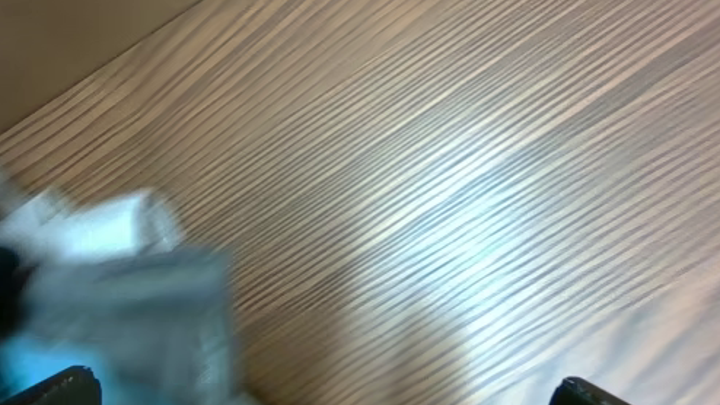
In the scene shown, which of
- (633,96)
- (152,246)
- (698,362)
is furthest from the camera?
(633,96)

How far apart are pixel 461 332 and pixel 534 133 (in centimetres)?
10.4

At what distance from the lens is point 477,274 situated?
23.0cm

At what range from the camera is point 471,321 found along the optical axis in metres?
0.227

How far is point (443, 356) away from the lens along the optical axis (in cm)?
22.5

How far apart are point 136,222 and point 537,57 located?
0.207 metres

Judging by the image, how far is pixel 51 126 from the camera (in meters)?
0.255

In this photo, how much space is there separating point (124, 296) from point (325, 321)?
0.097m

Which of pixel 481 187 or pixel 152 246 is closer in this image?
pixel 152 246

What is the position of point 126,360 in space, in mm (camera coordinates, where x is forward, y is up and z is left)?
(149, -52, 78)

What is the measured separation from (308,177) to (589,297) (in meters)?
0.147

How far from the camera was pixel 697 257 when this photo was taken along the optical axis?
0.227m

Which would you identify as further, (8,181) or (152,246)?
(8,181)

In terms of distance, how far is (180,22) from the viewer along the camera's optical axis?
0.261 m

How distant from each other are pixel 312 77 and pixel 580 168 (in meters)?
0.141

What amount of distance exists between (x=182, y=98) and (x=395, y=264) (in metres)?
0.145

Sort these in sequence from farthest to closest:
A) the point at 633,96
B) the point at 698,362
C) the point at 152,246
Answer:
the point at 633,96 → the point at 698,362 → the point at 152,246

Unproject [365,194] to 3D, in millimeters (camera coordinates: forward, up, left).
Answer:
(240, 4, -2)

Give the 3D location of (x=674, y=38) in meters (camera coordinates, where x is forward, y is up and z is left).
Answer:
(0.245, 0.080, -0.153)

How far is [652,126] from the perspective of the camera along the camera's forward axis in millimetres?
239

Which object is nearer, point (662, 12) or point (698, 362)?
point (698, 362)

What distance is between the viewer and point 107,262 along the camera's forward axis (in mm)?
174

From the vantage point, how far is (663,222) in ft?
0.756
